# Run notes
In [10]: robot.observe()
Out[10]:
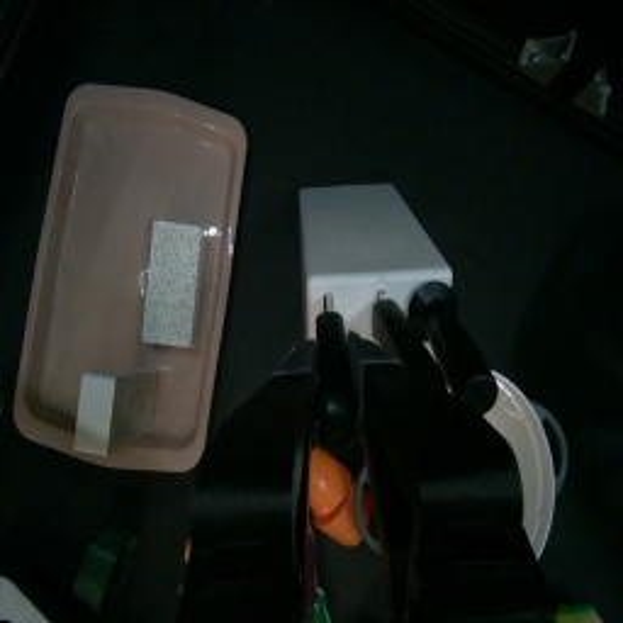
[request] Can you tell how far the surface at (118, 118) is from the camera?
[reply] 12.9 inches
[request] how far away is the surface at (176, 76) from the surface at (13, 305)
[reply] 8.0 inches
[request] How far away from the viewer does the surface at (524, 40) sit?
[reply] 12.5 inches
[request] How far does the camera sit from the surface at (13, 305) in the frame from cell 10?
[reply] 12.6 inches
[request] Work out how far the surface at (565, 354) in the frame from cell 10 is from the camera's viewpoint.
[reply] 12.8 inches
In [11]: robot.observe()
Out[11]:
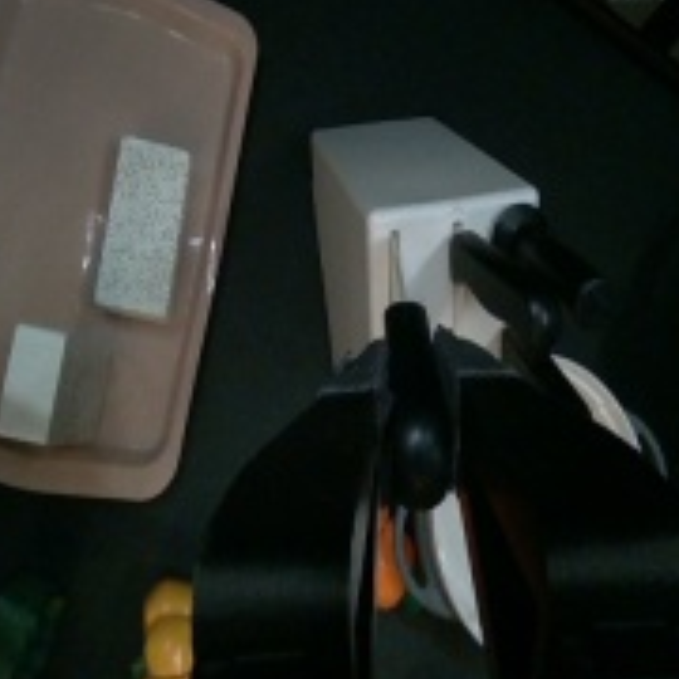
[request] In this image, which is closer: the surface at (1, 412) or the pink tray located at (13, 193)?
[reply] the surface at (1, 412)
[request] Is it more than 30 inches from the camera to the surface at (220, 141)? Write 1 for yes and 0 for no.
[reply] 0
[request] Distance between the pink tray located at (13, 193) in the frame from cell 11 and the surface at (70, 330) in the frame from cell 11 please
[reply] 2.7 inches
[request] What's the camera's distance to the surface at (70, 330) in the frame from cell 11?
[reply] 13.6 inches
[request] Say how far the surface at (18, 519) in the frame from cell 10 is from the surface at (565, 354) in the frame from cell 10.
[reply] 18.3 inches
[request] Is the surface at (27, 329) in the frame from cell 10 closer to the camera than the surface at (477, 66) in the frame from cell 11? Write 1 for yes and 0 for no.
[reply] 1
